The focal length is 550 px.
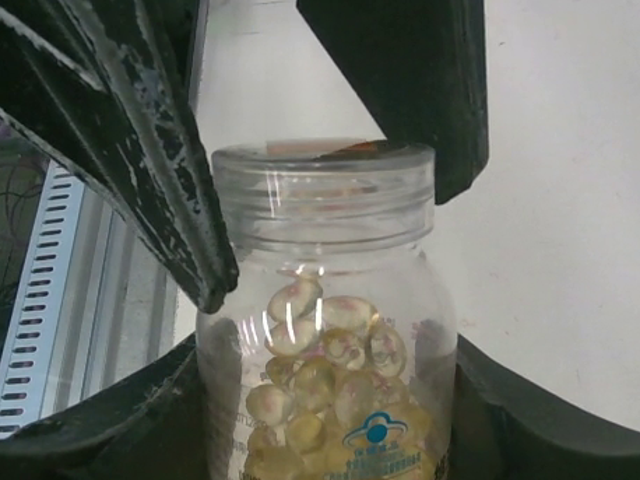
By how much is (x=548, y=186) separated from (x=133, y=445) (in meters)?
0.39

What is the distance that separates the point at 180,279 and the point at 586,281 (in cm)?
34.4

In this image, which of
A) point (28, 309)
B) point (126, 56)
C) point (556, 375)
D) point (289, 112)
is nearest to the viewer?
point (126, 56)

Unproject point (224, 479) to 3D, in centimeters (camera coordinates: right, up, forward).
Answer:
(-1.8, -4.4, 9.9)

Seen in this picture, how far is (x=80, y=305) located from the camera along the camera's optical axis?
0.40m

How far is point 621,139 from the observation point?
422mm

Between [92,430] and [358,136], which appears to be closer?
[92,430]

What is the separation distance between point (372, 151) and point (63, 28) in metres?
0.05

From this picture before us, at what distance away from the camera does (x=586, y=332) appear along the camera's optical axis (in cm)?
34.9

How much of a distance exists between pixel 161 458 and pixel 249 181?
0.151 feet

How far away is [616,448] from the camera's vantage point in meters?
0.06

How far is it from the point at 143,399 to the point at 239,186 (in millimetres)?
38

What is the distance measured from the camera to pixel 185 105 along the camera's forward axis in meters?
0.08

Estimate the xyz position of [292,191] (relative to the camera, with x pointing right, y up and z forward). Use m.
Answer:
(-0.004, 0.008, 0.088)

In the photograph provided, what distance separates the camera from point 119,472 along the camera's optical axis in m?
0.07

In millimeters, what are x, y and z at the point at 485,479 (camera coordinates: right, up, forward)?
(27, -39, 86)

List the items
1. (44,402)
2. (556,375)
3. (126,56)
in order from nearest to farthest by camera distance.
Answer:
(126,56) → (556,375) → (44,402)

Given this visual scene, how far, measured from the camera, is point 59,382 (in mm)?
375

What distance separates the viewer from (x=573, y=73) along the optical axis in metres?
0.46

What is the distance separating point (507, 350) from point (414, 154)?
0.29 m

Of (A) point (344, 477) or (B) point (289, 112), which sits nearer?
(A) point (344, 477)

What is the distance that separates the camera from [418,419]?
0.307 feet
